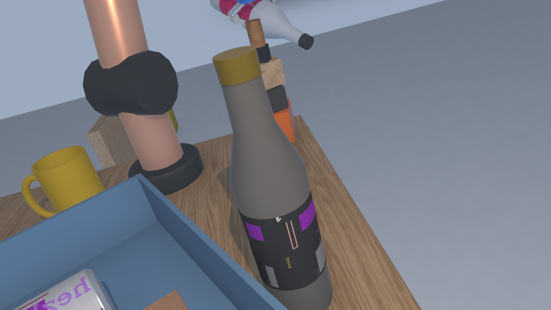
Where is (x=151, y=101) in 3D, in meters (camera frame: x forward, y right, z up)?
(0.532, -0.172, 0.074)

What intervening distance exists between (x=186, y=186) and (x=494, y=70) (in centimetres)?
246.1

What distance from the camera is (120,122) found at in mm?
2338

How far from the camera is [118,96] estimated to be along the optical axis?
1.703 ft

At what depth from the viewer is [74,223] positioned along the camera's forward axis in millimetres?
455

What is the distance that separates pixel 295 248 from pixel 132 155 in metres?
2.28

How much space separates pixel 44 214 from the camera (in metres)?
0.55

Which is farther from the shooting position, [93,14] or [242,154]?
[93,14]

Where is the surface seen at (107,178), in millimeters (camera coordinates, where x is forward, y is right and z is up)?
(690, -301, -41)

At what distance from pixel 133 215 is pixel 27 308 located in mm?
191

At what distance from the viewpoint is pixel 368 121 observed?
7.236 ft

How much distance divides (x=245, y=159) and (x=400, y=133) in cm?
185.7

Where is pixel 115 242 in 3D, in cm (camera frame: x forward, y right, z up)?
(49.0, -20.4, -11.2)

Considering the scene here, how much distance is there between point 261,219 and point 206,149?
1.429ft

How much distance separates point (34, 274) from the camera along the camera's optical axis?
1.452 ft

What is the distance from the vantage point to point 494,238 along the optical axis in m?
1.24

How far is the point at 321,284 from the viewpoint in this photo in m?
0.33

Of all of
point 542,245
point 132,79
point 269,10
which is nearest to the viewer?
point 132,79

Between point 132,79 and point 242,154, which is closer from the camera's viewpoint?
point 242,154

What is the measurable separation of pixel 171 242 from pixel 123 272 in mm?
62

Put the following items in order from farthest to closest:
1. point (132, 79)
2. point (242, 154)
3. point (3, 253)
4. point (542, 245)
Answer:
1. point (542, 245)
2. point (132, 79)
3. point (3, 253)
4. point (242, 154)

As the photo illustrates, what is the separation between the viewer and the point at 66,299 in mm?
312

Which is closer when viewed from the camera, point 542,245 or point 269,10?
point 269,10
